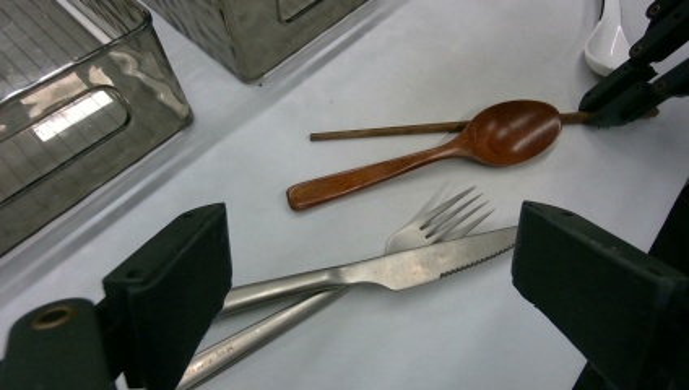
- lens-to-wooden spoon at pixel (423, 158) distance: 22.3 cm
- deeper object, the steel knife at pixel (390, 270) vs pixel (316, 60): Pixel (316, 60)
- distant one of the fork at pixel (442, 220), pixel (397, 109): Pixel (397, 109)
